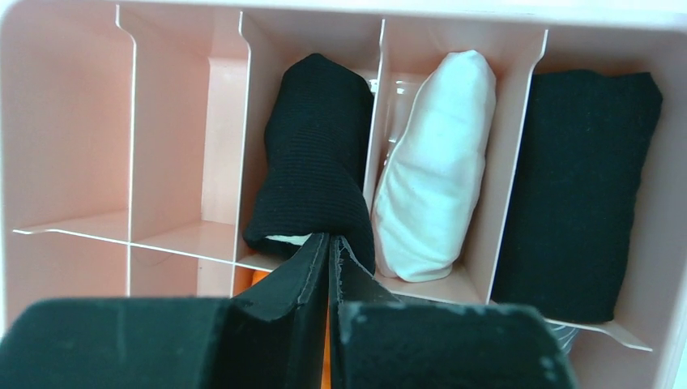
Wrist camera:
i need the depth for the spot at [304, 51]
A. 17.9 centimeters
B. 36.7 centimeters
A
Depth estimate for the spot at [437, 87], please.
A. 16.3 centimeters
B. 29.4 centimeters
A
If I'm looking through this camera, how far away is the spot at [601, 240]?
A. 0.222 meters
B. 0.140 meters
B
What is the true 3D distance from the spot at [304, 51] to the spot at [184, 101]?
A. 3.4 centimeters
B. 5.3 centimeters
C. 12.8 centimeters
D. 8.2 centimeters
D
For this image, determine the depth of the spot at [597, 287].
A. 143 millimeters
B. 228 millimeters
A
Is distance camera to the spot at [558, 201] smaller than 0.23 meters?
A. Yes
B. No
A
